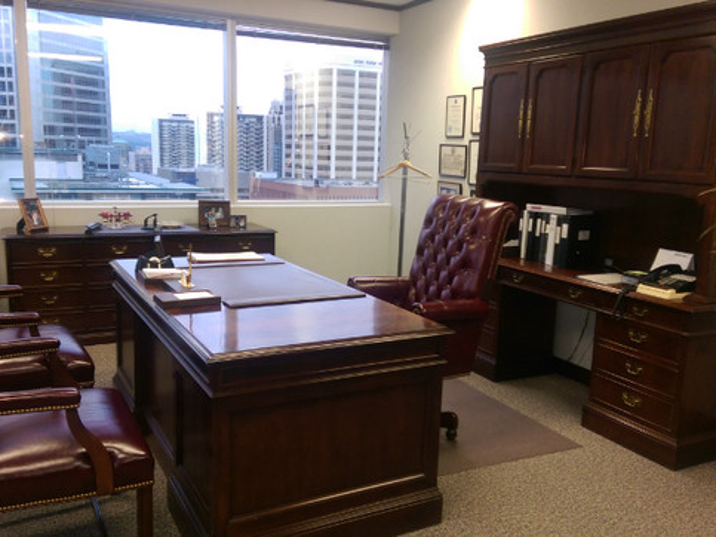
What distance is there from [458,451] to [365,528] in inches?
37.6

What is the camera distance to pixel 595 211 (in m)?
4.11

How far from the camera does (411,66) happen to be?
5.87 m

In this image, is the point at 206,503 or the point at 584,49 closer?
the point at 206,503

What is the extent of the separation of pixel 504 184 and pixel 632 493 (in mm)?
2264

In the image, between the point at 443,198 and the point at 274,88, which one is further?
the point at 274,88

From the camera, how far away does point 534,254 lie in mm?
4154

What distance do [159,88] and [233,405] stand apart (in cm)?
408

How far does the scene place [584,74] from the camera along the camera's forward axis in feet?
11.9

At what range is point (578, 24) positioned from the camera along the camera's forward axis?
162 inches

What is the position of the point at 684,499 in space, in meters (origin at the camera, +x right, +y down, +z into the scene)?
(1.41, 1.00, 2.84)

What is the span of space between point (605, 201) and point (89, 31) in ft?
13.2

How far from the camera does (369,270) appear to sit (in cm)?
630

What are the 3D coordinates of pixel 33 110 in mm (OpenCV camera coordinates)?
(-2452, -1192, 4918)

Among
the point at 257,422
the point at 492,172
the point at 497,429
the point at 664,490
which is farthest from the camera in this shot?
the point at 492,172

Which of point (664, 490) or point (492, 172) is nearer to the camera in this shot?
point (664, 490)

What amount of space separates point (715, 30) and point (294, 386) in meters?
2.46

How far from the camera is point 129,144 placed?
5.36m

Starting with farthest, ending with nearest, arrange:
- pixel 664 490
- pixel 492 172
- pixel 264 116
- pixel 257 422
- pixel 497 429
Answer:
pixel 264 116 > pixel 492 172 > pixel 497 429 > pixel 664 490 > pixel 257 422

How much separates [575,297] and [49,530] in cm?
273

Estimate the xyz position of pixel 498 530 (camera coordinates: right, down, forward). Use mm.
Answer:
(546, 1015, 2542)

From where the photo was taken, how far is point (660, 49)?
3.22m

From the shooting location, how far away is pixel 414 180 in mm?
5844
